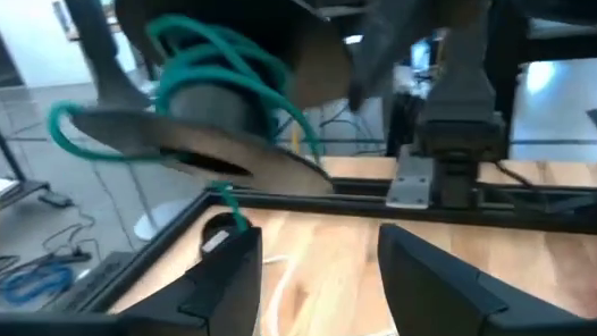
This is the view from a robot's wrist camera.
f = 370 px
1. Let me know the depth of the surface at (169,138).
about 8.1 centimetres
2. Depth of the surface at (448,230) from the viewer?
about 45.3 centimetres
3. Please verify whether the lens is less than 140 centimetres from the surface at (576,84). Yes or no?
no
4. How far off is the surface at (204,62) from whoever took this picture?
about 8.4 centimetres
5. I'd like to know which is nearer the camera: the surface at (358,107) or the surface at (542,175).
the surface at (358,107)
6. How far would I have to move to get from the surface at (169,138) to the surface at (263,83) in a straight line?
about 2.6 centimetres
